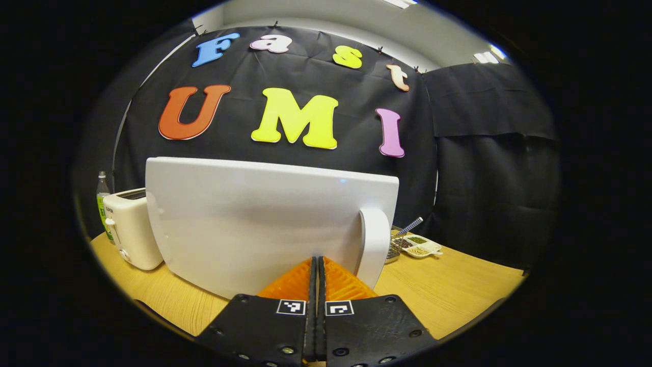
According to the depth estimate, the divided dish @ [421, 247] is 401mm from the camera.
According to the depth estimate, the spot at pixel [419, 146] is 778mm from the camera.
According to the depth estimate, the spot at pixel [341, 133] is 638mm from the camera.
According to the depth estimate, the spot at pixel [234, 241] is 123mm from the camera.
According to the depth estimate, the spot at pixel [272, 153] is 556mm from the camera.
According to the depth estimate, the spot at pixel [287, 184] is 133mm from the camera.
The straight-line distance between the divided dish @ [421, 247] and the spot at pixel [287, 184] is 477mm.
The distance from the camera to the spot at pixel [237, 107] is 494mm.
